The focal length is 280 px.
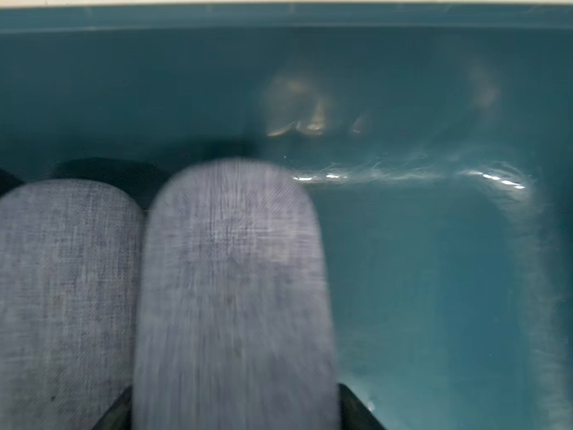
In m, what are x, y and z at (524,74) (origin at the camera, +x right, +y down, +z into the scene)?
(0.063, -0.036, 0.091)

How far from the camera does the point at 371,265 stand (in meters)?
0.139

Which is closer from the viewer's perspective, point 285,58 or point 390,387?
point 285,58

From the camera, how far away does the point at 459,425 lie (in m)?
0.140

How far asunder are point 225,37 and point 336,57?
0.091ft

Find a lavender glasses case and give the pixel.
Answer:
[231,265]

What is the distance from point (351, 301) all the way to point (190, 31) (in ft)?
0.384

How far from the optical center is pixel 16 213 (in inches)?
3.44

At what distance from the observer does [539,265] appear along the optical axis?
15.6 centimetres

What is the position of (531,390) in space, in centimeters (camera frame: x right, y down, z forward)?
(11.0, 7.6, 14.9)

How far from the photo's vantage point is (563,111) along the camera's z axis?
0.338 ft

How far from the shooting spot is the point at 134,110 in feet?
0.255

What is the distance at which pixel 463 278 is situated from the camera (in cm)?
14.7

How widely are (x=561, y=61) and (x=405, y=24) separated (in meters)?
0.045

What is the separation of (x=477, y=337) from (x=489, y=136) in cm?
8.4

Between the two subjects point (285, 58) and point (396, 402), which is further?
point (396, 402)

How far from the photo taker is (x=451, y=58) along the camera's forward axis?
82 millimetres
